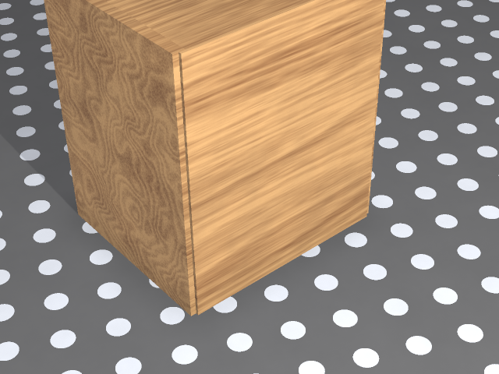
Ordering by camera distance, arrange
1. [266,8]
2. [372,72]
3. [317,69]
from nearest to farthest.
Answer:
1. [266,8]
2. [317,69]
3. [372,72]

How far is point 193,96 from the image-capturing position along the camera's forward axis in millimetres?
781

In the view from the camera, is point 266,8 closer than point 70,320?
Yes

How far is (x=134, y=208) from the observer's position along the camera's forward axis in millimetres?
931

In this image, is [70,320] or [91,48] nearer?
[91,48]

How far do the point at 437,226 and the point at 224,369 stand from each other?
316 millimetres

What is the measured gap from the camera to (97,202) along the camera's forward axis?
3.285ft

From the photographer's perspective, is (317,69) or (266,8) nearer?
(266,8)

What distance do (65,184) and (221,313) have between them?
294 mm

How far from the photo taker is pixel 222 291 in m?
0.938

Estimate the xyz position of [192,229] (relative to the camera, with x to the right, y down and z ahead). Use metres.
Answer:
(-0.053, 0.040, 0.862)

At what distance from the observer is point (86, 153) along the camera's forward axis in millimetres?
970

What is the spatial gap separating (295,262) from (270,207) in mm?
94

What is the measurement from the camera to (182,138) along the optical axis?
80.1 centimetres

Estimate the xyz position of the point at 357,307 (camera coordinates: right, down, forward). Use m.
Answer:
(0.110, 0.123, 0.936)

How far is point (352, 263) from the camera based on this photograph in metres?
0.989

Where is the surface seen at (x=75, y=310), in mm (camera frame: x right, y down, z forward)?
(-178, 126, 937)

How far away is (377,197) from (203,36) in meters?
0.388

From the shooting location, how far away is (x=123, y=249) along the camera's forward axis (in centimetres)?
99.8

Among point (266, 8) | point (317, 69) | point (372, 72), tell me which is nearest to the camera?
point (266, 8)

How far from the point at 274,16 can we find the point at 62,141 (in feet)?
1.550

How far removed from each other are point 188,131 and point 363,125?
242 millimetres

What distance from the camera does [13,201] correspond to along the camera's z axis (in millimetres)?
1084
